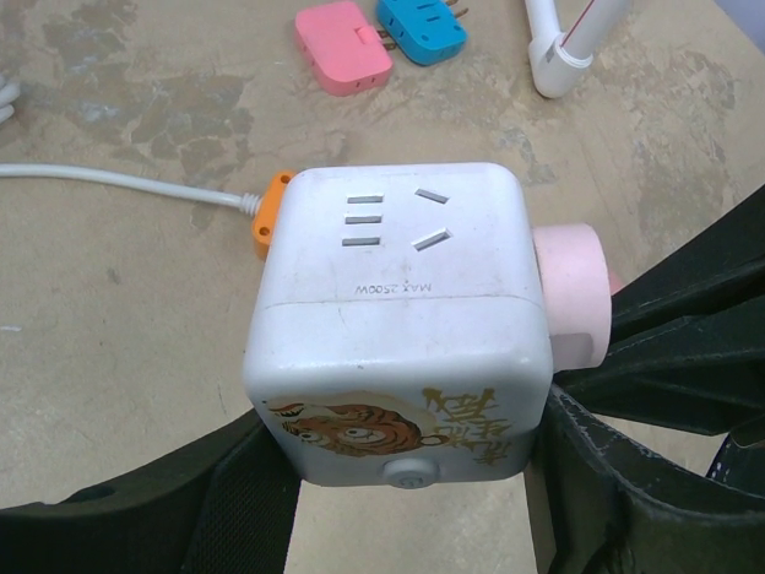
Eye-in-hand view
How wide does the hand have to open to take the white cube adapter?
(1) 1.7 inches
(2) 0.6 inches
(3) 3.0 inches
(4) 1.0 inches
3

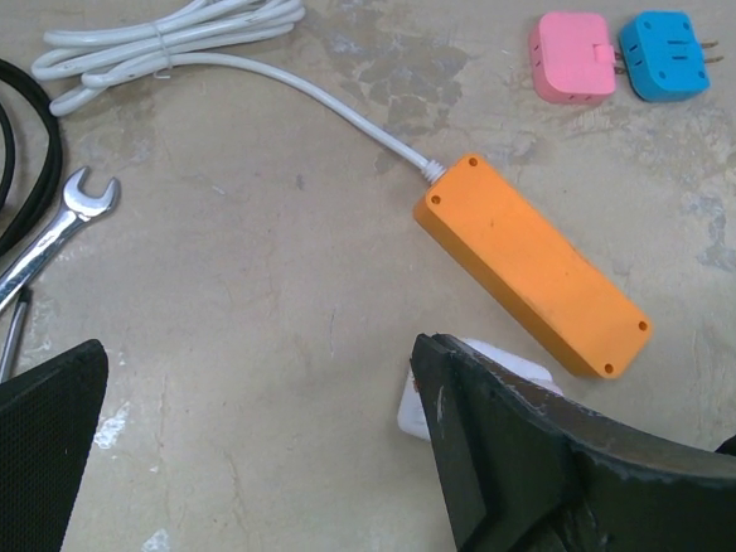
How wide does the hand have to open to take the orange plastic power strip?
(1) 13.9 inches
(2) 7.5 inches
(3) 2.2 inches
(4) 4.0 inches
3

